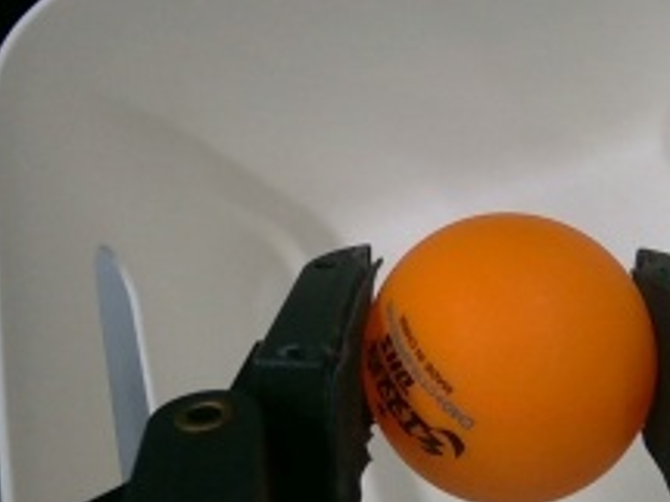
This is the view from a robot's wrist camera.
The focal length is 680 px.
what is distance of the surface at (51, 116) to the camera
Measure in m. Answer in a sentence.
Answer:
Relative to the camera, the surface at (51, 116) sits at a depth of 0.175 metres.
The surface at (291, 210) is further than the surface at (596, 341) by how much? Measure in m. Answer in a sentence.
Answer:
The difference in camera distance, the surface at (291, 210) minus the surface at (596, 341), is 0.197 metres.
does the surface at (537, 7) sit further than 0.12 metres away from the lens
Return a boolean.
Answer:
True
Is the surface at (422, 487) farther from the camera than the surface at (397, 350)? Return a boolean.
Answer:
True
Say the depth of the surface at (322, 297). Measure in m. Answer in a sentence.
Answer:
The camera sees the surface at (322, 297) at a depth of 0.088 metres.
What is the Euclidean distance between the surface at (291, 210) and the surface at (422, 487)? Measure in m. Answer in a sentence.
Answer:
The surface at (422, 487) lies at a distance from the surface at (291, 210) of about 0.118 metres.
